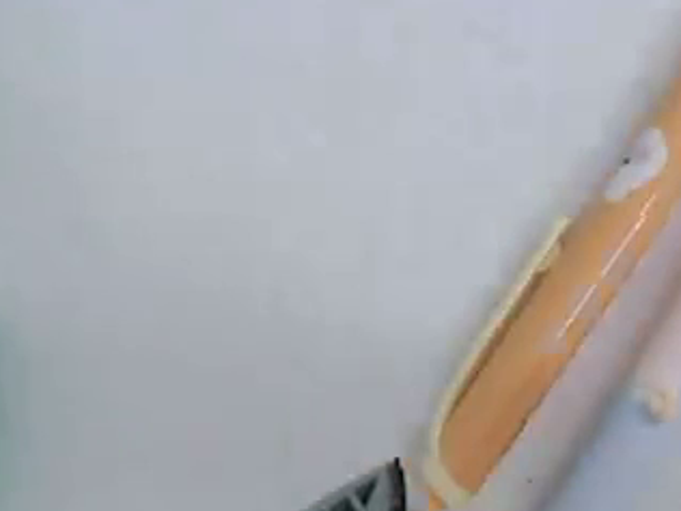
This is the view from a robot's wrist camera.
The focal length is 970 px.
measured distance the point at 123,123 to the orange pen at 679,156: 9.8 cm
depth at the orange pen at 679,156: 15.4 cm
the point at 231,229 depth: 17.8 cm
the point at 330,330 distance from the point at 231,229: 2.6 cm
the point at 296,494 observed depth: 17.1 cm
